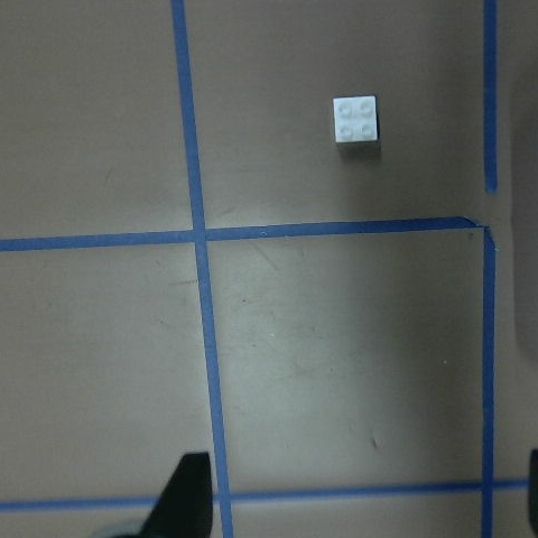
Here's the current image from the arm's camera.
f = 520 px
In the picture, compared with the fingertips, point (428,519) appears lower.
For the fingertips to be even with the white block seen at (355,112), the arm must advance 0.24 meters.
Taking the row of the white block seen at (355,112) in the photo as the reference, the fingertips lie below it.
